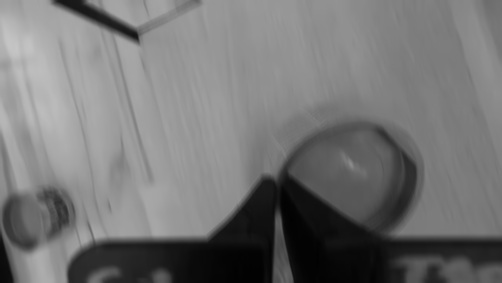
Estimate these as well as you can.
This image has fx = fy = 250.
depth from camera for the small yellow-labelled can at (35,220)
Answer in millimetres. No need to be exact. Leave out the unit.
270
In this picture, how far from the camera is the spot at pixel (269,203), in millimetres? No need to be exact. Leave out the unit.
78
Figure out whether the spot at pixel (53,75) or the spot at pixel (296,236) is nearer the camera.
spot at pixel (296,236)
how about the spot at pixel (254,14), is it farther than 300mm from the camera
No
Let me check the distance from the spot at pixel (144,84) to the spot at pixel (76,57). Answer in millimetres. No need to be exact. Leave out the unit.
100
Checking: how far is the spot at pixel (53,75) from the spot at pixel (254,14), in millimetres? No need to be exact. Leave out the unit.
247
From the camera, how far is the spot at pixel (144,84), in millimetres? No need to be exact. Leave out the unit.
252
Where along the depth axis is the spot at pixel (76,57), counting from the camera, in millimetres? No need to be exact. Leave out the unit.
281
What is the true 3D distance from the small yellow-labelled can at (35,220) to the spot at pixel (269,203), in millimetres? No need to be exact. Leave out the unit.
313
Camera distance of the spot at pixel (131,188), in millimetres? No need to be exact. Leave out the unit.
264
